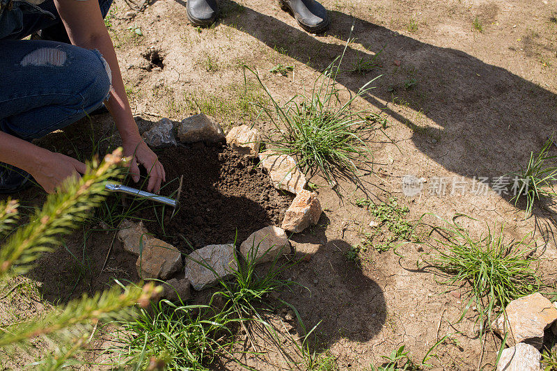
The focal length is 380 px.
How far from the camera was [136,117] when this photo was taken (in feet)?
9.23

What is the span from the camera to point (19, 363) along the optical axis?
5.97 feet

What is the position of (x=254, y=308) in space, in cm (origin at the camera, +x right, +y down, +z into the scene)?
(-13, 65, 203)

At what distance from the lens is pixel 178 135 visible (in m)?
2.60

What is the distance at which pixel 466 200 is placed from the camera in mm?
2553

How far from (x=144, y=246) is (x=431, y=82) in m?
2.59

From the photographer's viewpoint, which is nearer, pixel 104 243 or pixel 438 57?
pixel 104 243

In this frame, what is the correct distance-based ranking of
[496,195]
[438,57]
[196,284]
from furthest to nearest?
[438,57]
[496,195]
[196,284]

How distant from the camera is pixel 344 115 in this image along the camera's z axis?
291 centimetres

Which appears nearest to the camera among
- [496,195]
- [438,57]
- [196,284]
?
[196,284]

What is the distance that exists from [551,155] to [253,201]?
2198mm

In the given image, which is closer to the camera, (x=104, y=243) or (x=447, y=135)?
(x=104, y=243)

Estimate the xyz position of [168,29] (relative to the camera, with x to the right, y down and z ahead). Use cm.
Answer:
(-100, -143, 351)

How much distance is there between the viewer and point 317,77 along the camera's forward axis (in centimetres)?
300

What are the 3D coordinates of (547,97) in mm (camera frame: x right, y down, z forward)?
(2217, -723, 3156)

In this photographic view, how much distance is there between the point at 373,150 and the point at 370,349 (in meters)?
1.37

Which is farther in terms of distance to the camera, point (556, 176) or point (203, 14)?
point (203, 14)

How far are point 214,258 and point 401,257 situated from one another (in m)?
1.10

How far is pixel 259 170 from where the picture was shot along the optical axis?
255 cm

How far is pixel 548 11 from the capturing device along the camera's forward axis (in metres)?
3.91

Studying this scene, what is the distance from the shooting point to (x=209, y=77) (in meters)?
3.12

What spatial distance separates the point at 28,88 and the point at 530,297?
9.21ft

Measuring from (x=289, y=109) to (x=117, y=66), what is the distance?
1130mm
